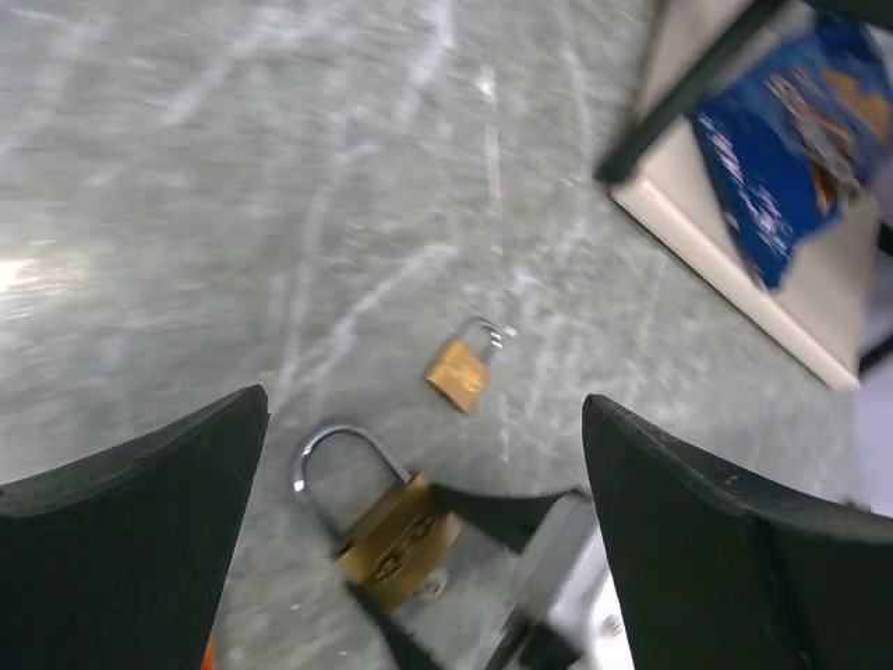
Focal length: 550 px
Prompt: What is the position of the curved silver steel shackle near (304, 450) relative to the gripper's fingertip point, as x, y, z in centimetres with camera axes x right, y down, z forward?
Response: (-6.8, 4.2, 14.1)

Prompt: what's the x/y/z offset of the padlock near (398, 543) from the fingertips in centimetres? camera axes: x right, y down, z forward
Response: (-1.9, 9.4, 14.7)

